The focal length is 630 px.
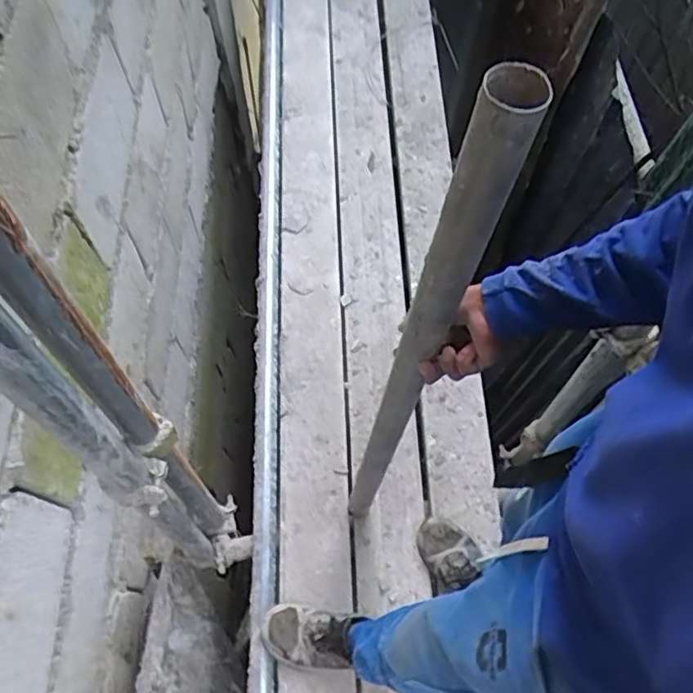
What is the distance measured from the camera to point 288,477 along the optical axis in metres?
1.340

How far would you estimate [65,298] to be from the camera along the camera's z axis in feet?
1.818

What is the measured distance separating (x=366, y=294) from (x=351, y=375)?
226mm

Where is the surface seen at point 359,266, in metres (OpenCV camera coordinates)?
(0.035, -0.205, 1.610)

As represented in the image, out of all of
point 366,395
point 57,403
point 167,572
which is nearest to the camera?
point 57,403

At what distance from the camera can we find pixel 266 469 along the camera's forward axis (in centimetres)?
137.6

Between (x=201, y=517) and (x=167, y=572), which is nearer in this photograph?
(x=167, y=572)

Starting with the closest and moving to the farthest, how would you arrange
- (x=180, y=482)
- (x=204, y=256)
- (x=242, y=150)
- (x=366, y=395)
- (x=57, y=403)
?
(x=57, y=403) → (x=180, y=482) → (x=366, y=395) → (x=204, y=256) → (x=242, y=150)

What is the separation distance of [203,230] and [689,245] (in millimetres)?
1750

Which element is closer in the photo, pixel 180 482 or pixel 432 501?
pixel 180 482

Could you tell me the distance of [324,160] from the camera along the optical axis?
1.756 meters

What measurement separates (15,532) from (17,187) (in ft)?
1.397

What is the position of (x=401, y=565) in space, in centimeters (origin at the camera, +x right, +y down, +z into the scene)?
(11.4, 45.1, 129.1)

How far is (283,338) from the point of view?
1.501 meters

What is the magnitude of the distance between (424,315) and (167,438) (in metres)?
0.434

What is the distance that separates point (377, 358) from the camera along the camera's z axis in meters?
1.490

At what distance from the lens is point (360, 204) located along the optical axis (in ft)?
5.556

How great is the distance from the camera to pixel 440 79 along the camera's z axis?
6.084 ft

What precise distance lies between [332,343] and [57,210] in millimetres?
743

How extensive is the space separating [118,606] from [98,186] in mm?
745

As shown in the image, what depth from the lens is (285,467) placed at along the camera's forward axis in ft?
4.434

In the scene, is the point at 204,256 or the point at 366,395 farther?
the point at 204,256

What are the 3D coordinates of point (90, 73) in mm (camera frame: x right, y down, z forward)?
(-433, -462, 1059)
